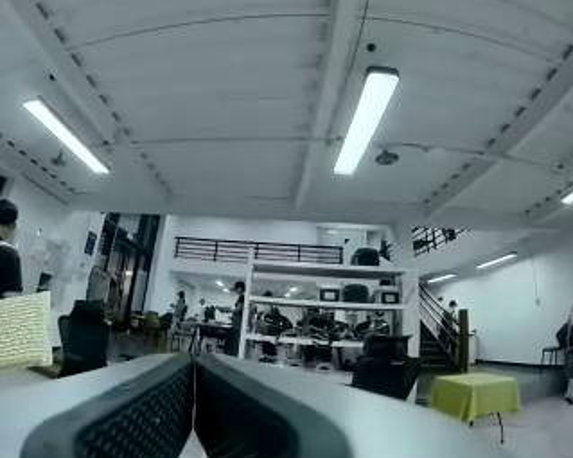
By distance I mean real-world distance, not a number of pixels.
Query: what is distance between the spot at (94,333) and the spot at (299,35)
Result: 285.5 cm
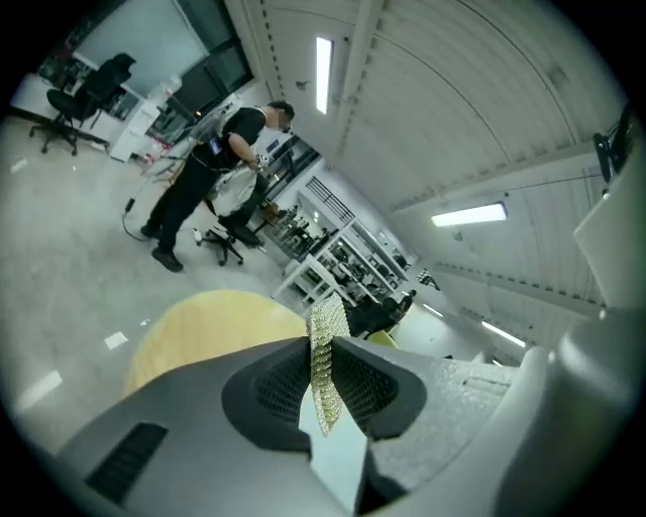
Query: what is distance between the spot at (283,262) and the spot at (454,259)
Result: 399.4 cm
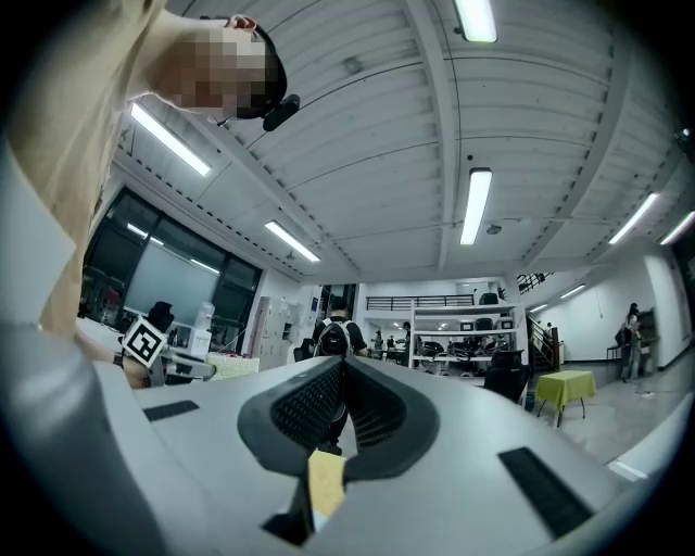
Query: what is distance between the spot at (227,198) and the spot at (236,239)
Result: 116.8 cm
